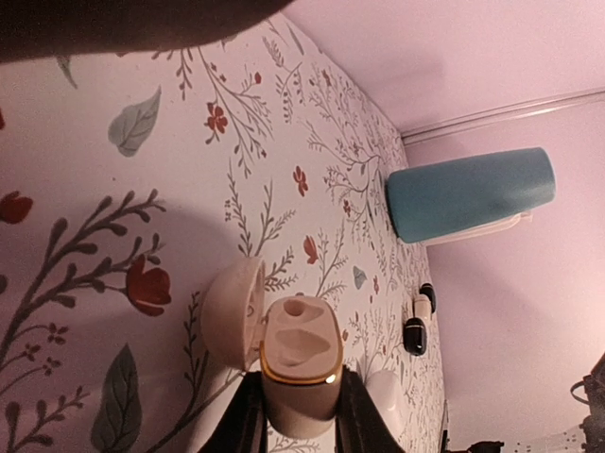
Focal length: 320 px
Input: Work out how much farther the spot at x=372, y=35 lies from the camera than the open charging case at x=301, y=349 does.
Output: 20.4cm
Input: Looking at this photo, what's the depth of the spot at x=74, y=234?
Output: 6.5cm
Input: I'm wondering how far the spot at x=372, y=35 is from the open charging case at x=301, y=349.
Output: 30.7cm
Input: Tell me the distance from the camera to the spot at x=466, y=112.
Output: 63.9cm
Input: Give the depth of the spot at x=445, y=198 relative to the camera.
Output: 35.1cm
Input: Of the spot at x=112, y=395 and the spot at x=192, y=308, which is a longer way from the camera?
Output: the spot at x=192, y=308
